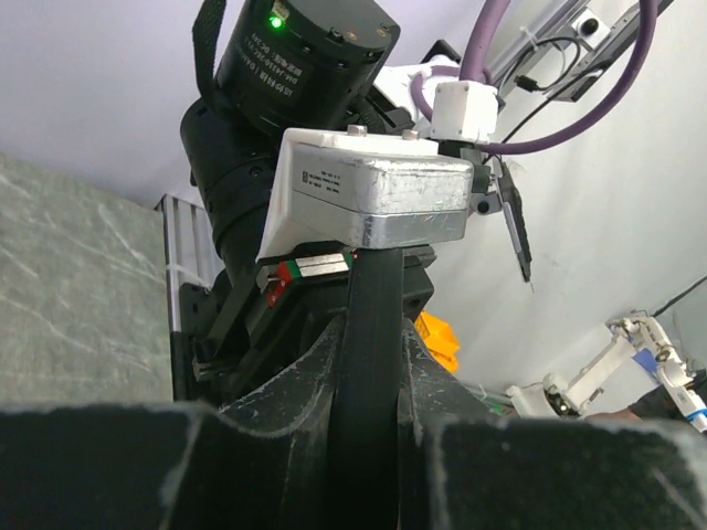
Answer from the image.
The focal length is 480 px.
The spot at pixel (498, 258) or the spot at pixel (666, 447), which one's closer?

spot at pixel (666, 447)

The spot at pixel (464, 129) or the spot at pixel (116, 207), which one's closer?

spot at pixel (464, 129)

The spot at pixel (558, 180) or the spot at pixel (587, 287), which one's closer?

spot at pixel (558, 180)

Give the depth of the spot at pixel (191, 149) relative to the camera. Answer in centimetres. Just the number.

23.6

